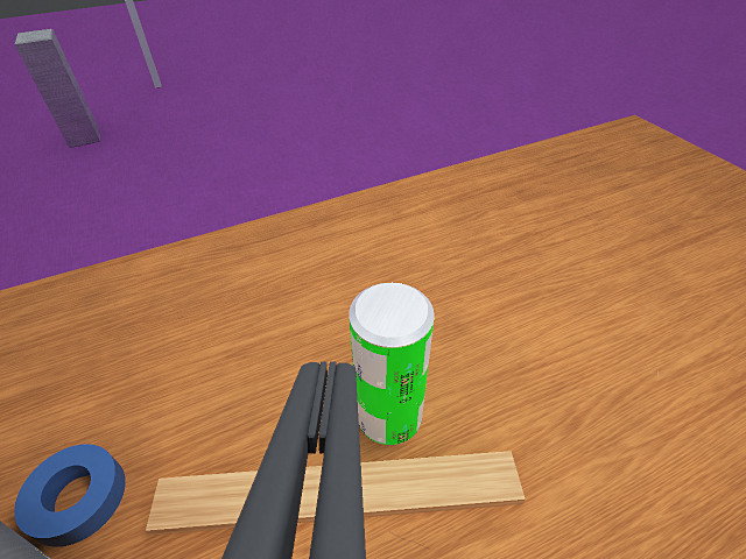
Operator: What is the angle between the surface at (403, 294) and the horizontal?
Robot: 0 degrees.
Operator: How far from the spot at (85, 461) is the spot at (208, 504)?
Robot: 98 millimeters.
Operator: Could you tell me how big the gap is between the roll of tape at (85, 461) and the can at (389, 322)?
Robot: 179 millimeters.
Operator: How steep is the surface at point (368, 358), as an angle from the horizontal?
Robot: 90 degrees.
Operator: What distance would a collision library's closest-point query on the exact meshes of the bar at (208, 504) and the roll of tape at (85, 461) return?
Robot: 27 millimeters.
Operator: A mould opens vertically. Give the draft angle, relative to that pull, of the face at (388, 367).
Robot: 0 degrees.
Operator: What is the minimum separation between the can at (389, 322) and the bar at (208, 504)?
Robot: 14 millimeters.
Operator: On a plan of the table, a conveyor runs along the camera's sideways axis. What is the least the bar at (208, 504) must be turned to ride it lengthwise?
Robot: 4 degrees.
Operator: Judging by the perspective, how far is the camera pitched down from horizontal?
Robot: 45 degrees.
